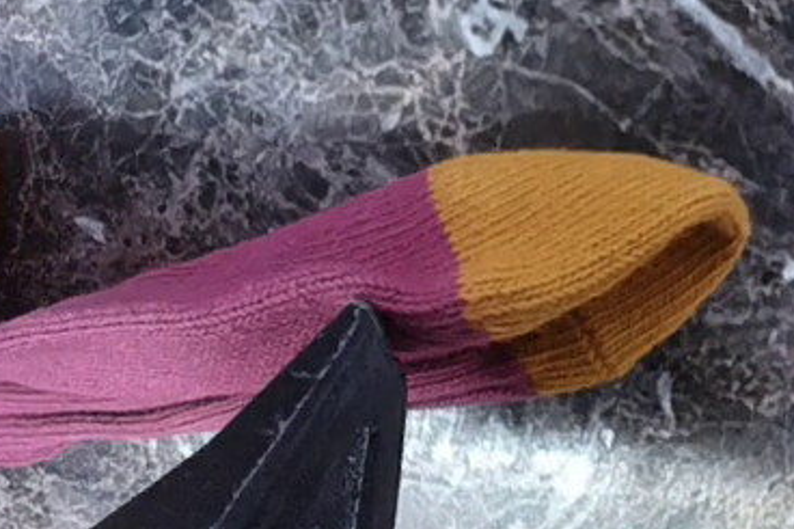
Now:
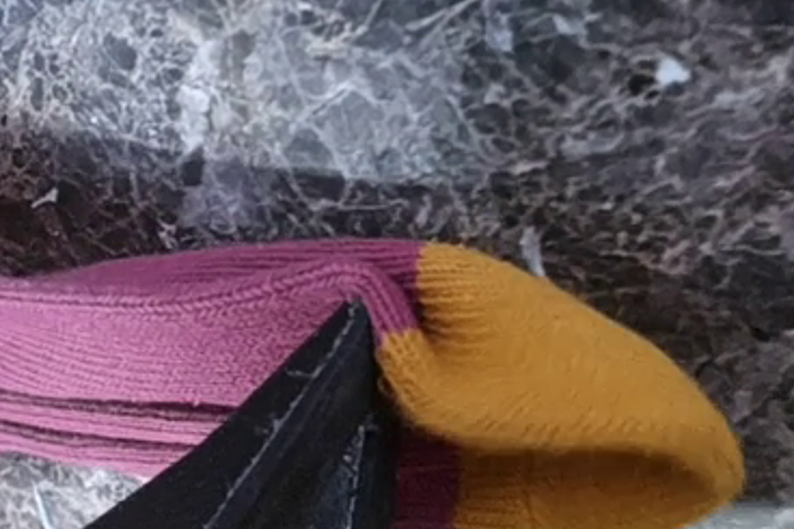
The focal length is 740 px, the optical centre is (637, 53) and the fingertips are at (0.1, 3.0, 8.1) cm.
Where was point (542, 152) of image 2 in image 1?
[688, 319]
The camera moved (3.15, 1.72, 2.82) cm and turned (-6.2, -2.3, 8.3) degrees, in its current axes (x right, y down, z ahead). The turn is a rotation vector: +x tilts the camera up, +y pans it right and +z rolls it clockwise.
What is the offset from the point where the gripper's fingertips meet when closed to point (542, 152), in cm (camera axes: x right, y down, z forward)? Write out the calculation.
Match in image 1: (688, 319)
Lens distortion: small
Without the rotation = (688, 319) rotated by (6.2, 2.3, -8.3) degrees = (747, 221)
Disparity in x = 747 - 542 = 205 px
Pixels from centre = 747 - 637 = 110 px
Depth = (focal length * move right - pixels from centre * move ahead) / disparity = (740 * 3.15 - 110 * 2.82) / 205 = (2331 - 310.2) / 205 = 2020.8 / 205 = 9.9 cm
Right of the camera = (x - centre x) * depth / focal length = (542 - 637) * 9.9 / 740 = -1.3 cm
Down from the camera = (y - centre y) * depth / focal length = (152 - 53) * 9.9 / 740 = 1.3 cm
Offset = (right, down, depth) - fingertips = (-1.3, 1.3, 9.9) - (0.1, 3.0, 8.1) = (-1.4, -1.7, 1.8) cm
Between the fingers? no
